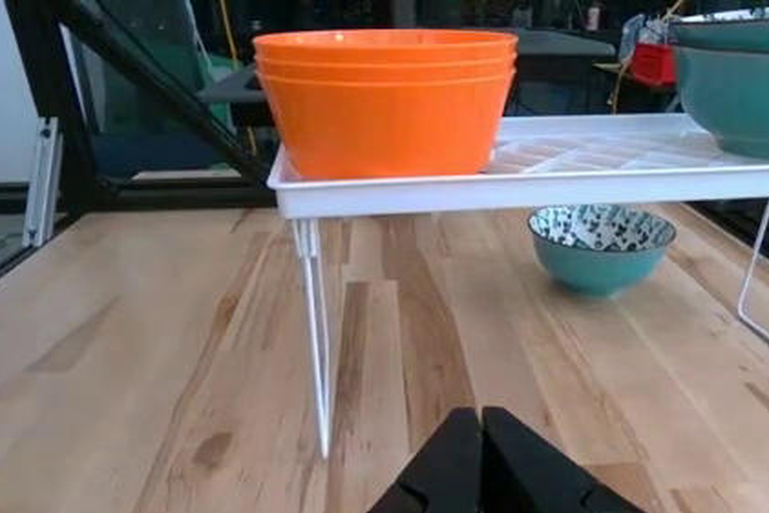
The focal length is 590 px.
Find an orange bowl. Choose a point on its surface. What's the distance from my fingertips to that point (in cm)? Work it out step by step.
Where the fingertips would meet: pixel (484, 432), depth ≈ 10.9 cm
Orange bowl: pixel (362, 128), depth ≈ 25.5 cm
Forward = object depth − fingertip depth = 25.5 − 10.9 = 14.6 cm
Right of the fingertips ≈ -3.9 cm
Down from the fingertips ≈ -10.7 cm
Total distance = √(forward² + right² + down²) = √(14.6² + (-3.9)² + (-10.7)²) = 18.5 cm
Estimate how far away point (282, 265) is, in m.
0.564
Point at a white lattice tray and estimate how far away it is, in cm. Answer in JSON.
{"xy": [532, 176], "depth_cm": 26.5}
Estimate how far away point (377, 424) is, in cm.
35.5
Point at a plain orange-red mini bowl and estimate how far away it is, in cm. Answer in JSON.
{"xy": [439, 72], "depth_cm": 25.1}
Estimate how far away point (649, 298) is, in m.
0.498
